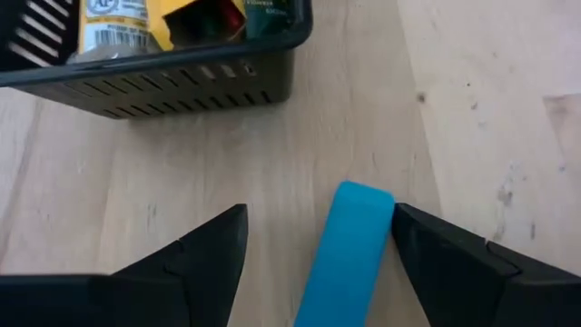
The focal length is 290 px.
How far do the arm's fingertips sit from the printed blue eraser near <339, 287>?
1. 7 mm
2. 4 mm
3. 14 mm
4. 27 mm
4
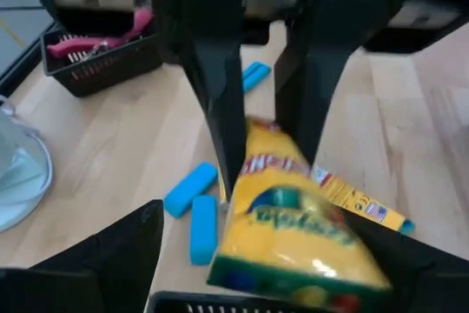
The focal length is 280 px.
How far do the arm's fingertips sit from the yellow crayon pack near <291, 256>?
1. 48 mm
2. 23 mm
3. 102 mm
1
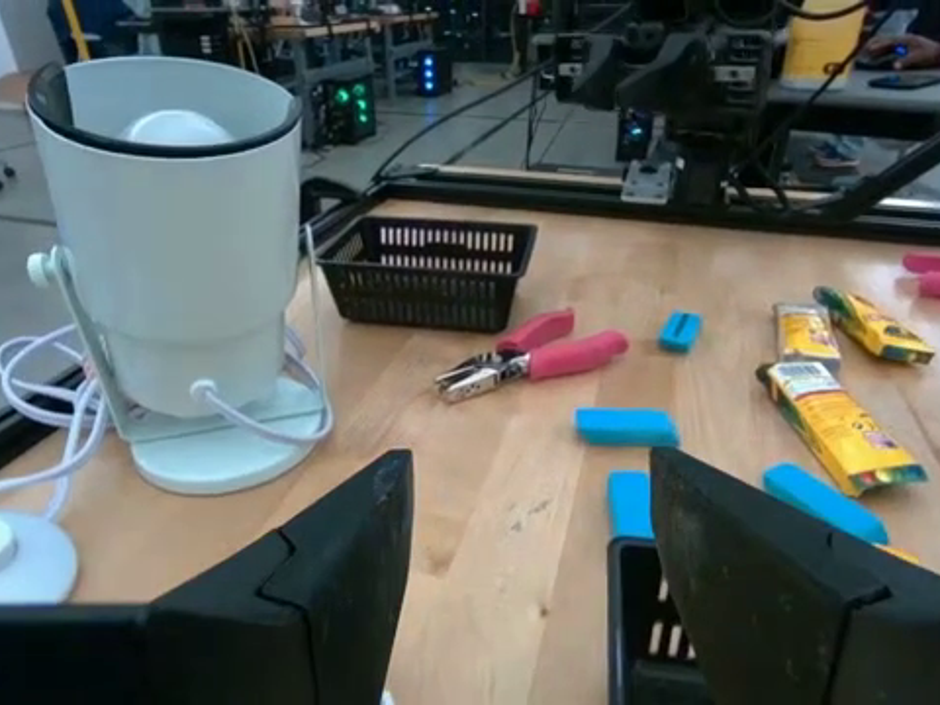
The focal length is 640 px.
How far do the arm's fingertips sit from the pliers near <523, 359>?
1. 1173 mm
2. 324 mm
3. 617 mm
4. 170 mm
2
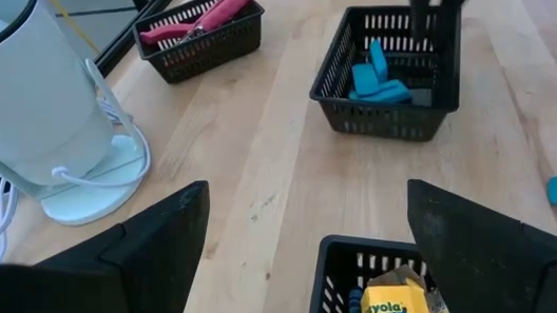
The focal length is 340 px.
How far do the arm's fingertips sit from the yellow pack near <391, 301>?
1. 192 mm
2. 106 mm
2
